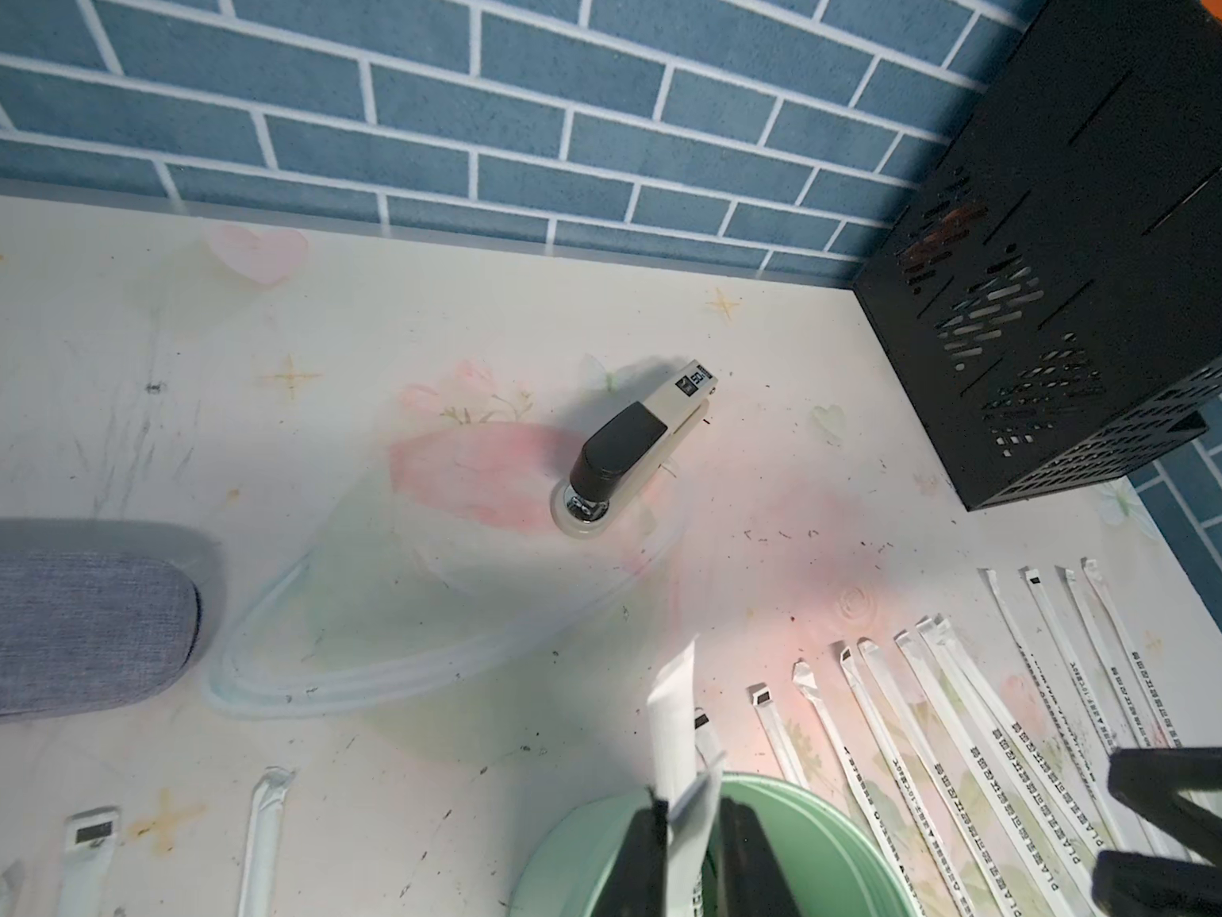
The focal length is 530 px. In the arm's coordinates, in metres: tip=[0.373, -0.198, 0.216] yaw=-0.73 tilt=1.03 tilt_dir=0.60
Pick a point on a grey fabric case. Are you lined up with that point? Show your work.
Grey fabric case: at (71, 629)
Spot straight below the gripper: (691, 813)
Error right in the picture ≈ -0.188 m
Error up in the picture ≈ 0.062 m
Picture right, in the arm's axes = (cos(yaw), sin(yaw)) = (cos(-0.73), sin(-0.73)) = (0.745, -0.667)
Picture up, in the arm's axes = (-sin(yaw), cos(yaw)) = (0.667, 0.745)
Move = error right × picture right + error up × picture up = -0.188 × (0.745, -0.667) + 0.062 × (0.667, 0.745) = (-0.099, 0.172) m
Goal = tip + move = (0.373, -0.198) + (-0.099, 0.172) = (0.274, -0.026) m
Distance to move = √((-0.099)² + 0.172²) = 0.198 m
Lined up (within 0.02 m)? 0.198 ≥ 0.02, so no
